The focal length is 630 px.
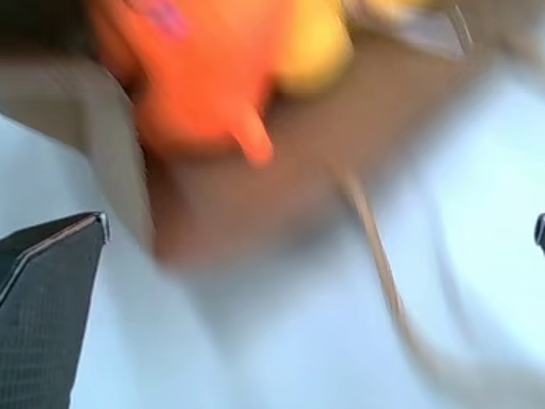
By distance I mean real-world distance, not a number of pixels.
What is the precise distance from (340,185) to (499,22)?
8.3 centimetres

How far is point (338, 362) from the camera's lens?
0.205 meters

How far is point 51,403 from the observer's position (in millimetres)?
82

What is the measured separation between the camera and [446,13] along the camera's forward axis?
8.60 inches

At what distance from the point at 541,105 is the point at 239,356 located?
0.447ft

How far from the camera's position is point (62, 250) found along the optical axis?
8.5 centimetres

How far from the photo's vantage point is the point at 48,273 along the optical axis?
3.14 inches

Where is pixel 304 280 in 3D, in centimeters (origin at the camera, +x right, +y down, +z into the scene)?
(1.1, 2.7, 22.5)

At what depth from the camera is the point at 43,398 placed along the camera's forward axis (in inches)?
3.07

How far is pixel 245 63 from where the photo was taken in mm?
196

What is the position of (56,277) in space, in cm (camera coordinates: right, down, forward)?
(-2.8, 0.9, 8.3)

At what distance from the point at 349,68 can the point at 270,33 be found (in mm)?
35

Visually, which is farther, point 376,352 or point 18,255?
point 376,352

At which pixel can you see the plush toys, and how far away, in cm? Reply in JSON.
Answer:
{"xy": [204, 3], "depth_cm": 18.6}

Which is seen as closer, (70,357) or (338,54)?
(70,357)

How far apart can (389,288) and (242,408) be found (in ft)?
0.215

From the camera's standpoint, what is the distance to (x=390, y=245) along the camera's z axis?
21.3 cm
